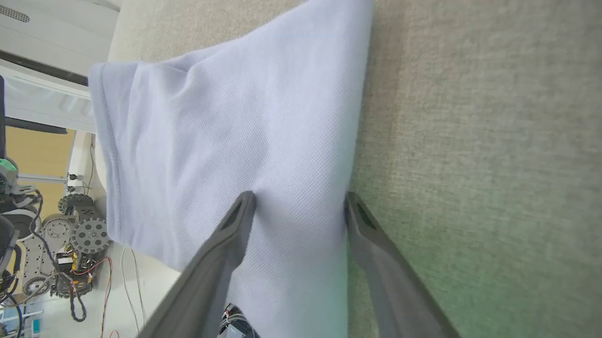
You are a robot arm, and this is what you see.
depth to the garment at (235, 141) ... 12.9 centimeters
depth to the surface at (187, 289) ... 6.2 centimeters
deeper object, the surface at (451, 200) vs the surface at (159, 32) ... The surface at (159, 32)
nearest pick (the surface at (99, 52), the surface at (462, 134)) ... The surface at (462, 134)
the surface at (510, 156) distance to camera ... 7.5 centimeters
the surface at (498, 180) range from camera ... 7.7 centimeters
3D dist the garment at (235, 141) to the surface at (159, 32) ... 20.5 centimeters
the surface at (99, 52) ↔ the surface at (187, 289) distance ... 124.7 centimeters
